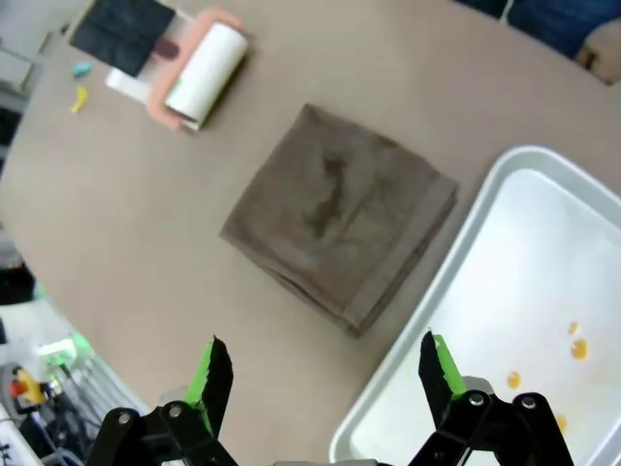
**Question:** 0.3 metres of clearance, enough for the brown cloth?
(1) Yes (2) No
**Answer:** 1

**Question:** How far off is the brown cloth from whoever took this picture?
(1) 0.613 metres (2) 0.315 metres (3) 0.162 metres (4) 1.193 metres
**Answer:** 2

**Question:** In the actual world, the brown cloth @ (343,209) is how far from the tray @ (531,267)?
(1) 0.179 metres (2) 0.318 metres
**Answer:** 1

